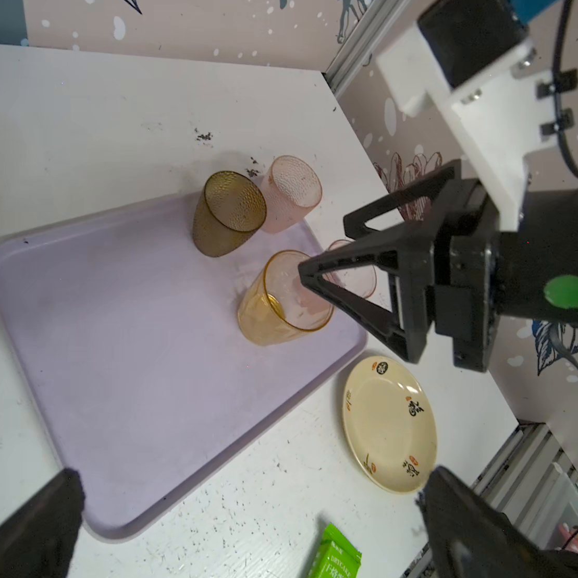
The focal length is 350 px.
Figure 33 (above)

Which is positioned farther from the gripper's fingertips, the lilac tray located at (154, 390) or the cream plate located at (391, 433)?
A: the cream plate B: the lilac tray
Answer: A
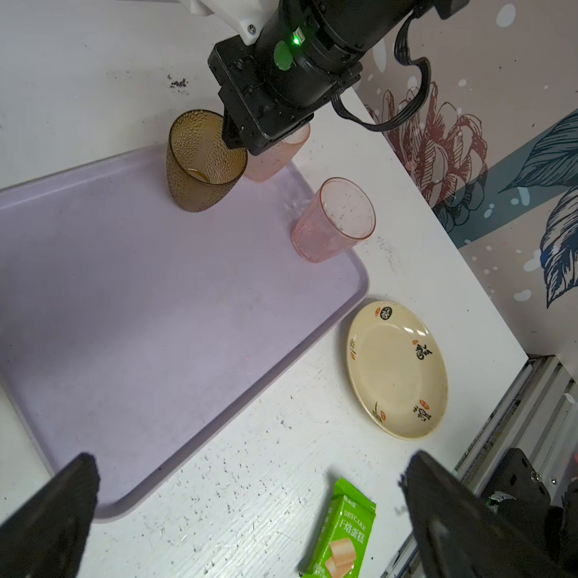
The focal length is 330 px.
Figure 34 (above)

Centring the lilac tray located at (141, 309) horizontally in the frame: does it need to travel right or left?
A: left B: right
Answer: B
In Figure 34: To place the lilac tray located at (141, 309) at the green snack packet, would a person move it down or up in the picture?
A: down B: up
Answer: A
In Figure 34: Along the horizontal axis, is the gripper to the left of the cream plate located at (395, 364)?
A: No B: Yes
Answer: B
